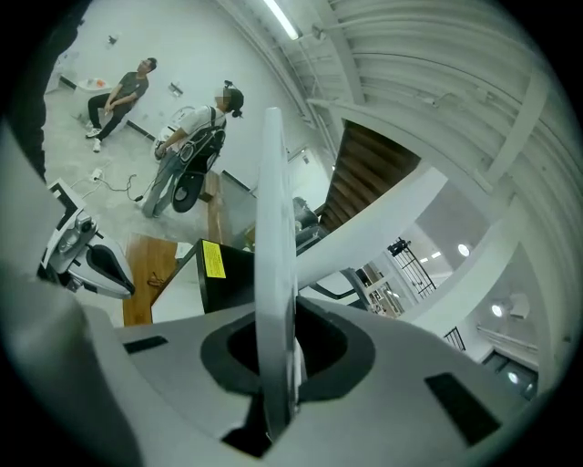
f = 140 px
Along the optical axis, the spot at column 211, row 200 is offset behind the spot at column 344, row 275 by 111 cm.
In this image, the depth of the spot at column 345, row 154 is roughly 234 cm.
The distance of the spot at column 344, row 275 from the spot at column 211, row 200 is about 261 cm.
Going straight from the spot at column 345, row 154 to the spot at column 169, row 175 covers 281 cm.
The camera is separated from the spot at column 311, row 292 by 146 cm.
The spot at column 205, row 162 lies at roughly 129 cm from the camera.
